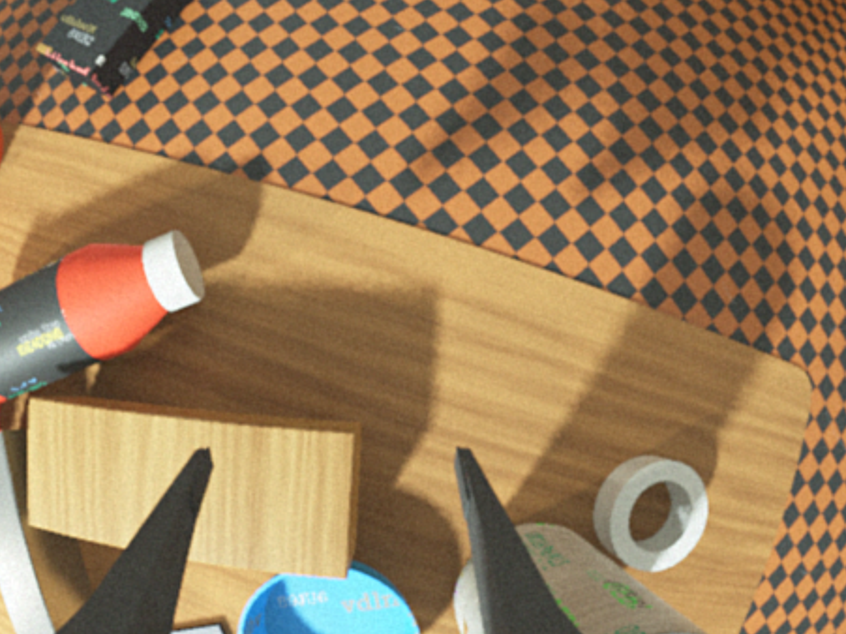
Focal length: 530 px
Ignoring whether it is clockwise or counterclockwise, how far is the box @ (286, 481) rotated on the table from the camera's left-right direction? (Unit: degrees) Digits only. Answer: 2
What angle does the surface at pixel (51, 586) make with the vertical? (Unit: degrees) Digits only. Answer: 0
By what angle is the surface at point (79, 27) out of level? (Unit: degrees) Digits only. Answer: 0
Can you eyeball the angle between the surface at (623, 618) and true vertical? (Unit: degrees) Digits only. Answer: 0
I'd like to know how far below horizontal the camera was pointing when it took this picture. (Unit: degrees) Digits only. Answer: 82
